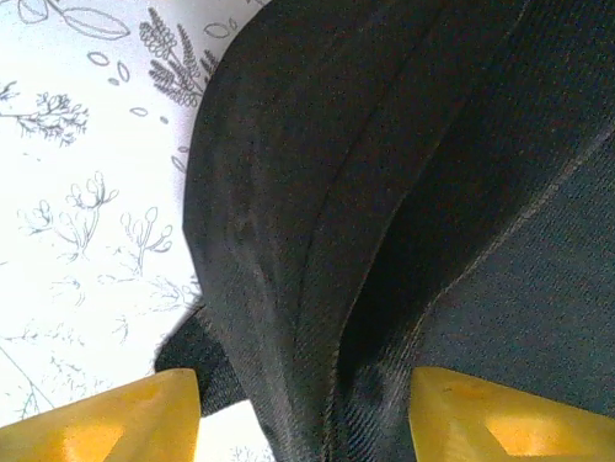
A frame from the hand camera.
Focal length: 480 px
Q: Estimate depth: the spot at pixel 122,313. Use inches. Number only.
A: 7.3
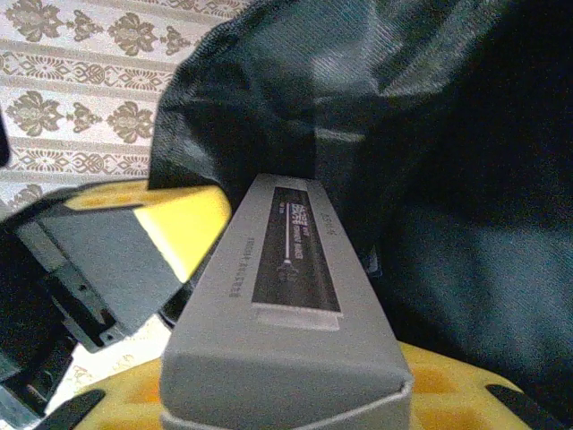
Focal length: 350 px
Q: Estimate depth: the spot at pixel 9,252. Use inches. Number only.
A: 4.9
